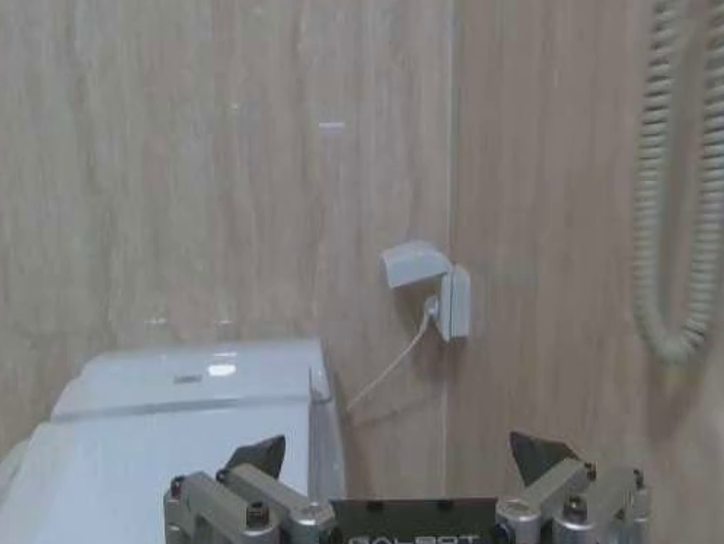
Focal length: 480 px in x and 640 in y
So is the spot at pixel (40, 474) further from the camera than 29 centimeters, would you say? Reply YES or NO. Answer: YES.
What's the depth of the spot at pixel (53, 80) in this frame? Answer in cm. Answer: 90.6 centimeters.
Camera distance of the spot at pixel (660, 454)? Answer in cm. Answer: 38.3 centimeters.
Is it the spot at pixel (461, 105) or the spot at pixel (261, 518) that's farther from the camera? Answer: The spot at pixel (461, 105).
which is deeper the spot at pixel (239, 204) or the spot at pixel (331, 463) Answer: The spot at pixel (239, 204).
